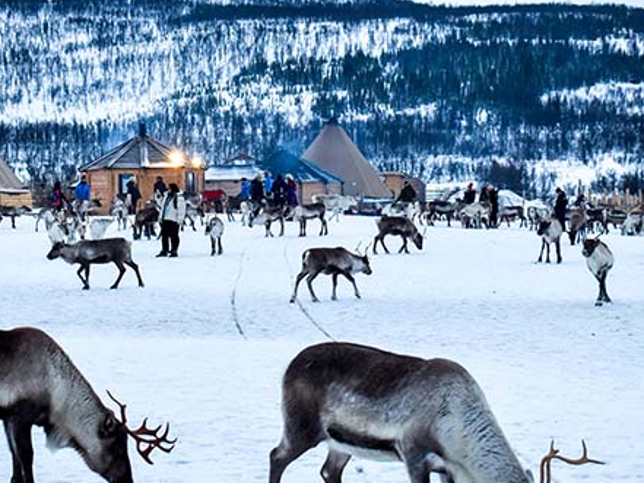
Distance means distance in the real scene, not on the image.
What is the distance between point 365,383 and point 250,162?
5690cm

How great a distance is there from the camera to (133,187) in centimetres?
3556

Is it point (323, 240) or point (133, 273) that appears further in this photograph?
point (323, 240)

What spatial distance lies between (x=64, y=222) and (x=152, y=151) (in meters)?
21.9

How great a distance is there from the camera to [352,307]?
1542 centimetres

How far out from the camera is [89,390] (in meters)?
5.73

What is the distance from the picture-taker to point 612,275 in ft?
69.0

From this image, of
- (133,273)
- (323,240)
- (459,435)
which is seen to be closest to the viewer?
(459,435)

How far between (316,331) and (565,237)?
2449cm

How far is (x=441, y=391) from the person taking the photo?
4.75m

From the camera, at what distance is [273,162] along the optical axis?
57.8 metres

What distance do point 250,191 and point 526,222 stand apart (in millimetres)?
12828

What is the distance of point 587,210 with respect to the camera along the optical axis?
1548 inches

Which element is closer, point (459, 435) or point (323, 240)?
point (459, 435)

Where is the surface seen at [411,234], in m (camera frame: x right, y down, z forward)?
(2.30, -0.19, 25.99)

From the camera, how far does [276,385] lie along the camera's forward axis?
930 cm

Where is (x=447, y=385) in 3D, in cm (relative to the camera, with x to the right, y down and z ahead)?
(59, 69, 477)

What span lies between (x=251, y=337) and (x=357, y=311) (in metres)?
2.84

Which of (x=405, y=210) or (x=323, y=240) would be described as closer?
(x=323, y=240)

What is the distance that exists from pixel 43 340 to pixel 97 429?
0.61 metres

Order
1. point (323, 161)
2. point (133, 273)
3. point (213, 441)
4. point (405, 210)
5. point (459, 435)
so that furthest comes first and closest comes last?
point (323, 161) → point (405, 210) → point (133, 273) → point (213, 441) → point (459, 435)

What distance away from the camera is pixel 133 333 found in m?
12.6

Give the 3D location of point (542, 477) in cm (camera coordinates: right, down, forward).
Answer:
(96, 103, 442)
